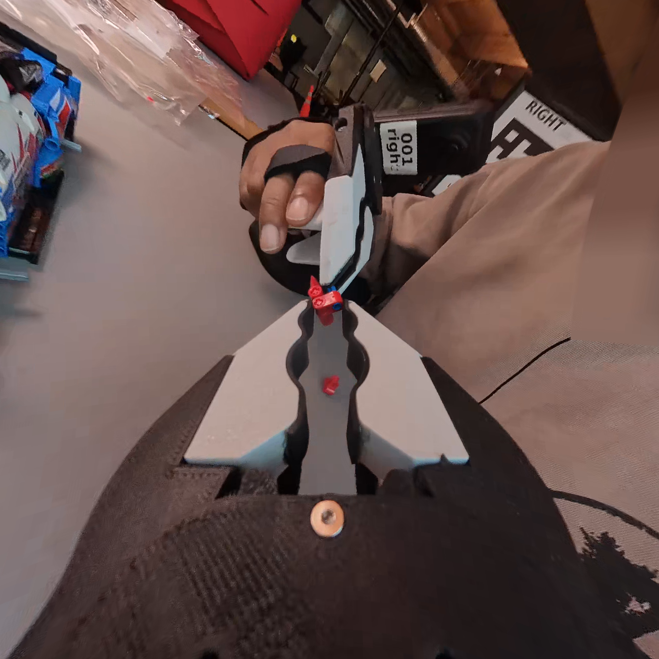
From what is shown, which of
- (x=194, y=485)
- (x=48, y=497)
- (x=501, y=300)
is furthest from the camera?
(x=501, y=300)

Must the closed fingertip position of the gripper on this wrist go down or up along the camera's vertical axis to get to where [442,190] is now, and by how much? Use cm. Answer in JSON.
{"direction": "up", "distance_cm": 35.9}

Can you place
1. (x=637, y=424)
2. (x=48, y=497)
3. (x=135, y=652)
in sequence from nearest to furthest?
(x=135, y=652) → (x=48, y=497) → (x=637, y=424)

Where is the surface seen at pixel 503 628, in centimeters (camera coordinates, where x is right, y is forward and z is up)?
(2.4, 3.9, -4.2)

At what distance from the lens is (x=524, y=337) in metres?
0.224

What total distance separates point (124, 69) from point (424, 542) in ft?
1.667

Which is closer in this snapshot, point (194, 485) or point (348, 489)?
point (194, 485)

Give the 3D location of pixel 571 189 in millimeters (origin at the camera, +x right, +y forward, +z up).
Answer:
(220, 251, 127)

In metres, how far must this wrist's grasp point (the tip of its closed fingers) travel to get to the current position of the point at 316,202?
0.063

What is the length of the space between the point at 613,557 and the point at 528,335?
0.457 ft

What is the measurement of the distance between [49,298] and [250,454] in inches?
6.62

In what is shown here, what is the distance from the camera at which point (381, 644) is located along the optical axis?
0.123 feet

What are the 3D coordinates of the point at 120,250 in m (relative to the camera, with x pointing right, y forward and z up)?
(-0.152, 0.201, 0.057)

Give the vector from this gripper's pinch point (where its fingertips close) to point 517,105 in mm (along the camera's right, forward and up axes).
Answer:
(428, 478, 496)

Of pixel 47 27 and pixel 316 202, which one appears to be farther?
pixel 47 27

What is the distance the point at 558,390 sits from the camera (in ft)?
0.640

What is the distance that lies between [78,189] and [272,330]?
0.747 feet

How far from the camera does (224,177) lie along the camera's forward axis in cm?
38.4

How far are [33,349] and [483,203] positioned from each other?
1.326 feet

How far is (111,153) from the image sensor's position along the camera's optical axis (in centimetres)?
26.4

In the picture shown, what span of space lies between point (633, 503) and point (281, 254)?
32.5cm

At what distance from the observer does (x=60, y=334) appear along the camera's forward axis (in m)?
0.145

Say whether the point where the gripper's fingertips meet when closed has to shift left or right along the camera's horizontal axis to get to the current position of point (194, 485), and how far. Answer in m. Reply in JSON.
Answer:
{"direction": "left", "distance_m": 0.029}

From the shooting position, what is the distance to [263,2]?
2.183 ft

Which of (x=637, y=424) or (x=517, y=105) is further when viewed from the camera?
(x=517, y=105)

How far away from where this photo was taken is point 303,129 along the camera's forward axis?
0.202 metres

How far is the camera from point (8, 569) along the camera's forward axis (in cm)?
9.3
